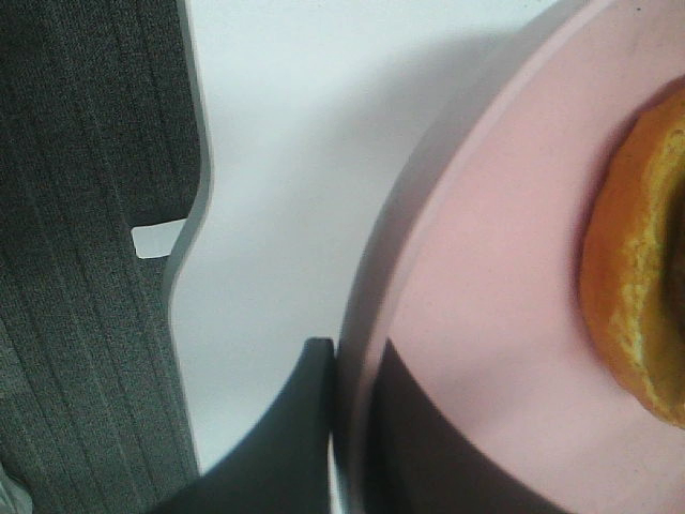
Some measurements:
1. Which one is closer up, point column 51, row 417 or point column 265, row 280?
point column 265, row 280
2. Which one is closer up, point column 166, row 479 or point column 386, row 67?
point column 386, row 67
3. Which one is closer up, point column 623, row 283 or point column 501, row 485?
point column 501, row 485
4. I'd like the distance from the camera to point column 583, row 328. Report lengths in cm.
approximately 14.8 cm
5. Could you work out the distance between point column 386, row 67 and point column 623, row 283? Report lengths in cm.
approximately 11.4 cm
